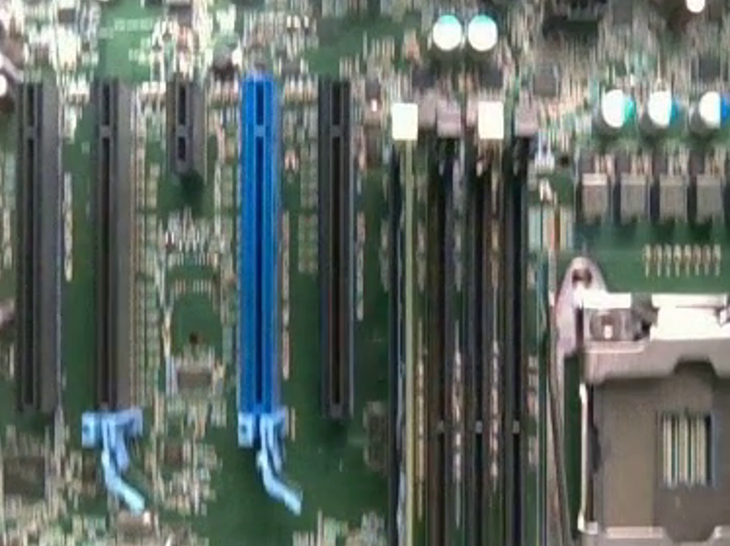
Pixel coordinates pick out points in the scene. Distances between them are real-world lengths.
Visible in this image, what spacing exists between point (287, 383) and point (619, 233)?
102 mm

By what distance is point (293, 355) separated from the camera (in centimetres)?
21.5

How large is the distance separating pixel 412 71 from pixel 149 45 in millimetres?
75

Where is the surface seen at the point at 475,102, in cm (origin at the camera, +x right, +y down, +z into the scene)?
(3.0, -4.7, 21.1)

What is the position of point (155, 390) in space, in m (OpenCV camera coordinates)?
(-0.059, 0.033, 0.215)

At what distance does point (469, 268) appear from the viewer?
214mm

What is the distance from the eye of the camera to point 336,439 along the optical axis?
8.43 inches

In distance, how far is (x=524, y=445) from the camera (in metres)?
0.21

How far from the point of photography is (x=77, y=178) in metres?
0.22

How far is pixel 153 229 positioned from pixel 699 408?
0.16 metres

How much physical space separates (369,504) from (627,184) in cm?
11.3

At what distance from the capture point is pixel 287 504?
0.701 feet

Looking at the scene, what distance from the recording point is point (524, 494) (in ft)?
0.69

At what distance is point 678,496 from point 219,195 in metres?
0.15

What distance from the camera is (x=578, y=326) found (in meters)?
0.21

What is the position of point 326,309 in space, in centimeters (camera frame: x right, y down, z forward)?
(-1.0, 1.0, 21.1)

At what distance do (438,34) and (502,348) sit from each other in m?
0.09

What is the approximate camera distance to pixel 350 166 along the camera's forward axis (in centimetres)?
21.2
